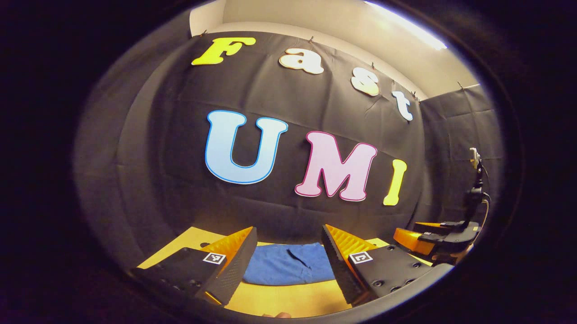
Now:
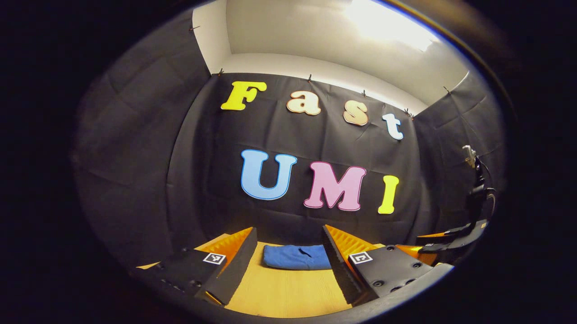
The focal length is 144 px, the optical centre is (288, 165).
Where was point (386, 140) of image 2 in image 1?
[397, 118]
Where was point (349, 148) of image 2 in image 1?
[357, 119]
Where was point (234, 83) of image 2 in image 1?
[215, 40]
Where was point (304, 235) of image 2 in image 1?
[293, 232]
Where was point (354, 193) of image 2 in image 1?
[361, 178]
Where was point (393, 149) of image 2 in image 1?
[403, 130]
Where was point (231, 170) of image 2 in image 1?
[193, 140]
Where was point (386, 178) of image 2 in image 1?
[395, 162]
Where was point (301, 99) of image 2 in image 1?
[299, 55]
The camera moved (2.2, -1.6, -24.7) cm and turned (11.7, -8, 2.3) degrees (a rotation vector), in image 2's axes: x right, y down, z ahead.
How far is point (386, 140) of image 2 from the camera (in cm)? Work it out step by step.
Match in image 1: (397, 118)
Lens distortion: too large to triangulate
Depth by eye ≈ 81.6 cm
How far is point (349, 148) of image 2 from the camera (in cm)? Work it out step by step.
Match in image 1: (357, 119)
Lens distortion: too large to triangulate
Depth by eye ≈ 79.7 cm
